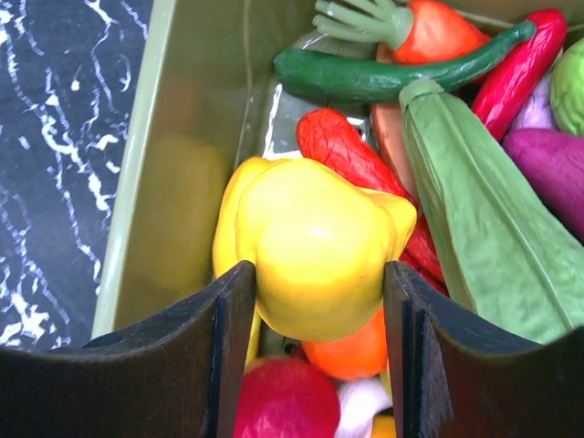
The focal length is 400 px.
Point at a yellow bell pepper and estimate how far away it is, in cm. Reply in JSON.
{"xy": [320, 241], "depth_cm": 13.1}
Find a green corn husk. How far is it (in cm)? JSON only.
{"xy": [495, 229], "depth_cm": 17.2}
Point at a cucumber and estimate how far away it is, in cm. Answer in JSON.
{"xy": [366, 77], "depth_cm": 23.6}
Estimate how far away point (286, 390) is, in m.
0.222
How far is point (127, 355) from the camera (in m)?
0.056
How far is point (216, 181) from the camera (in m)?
0.226
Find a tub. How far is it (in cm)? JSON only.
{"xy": [183, 137], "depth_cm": 17.2}
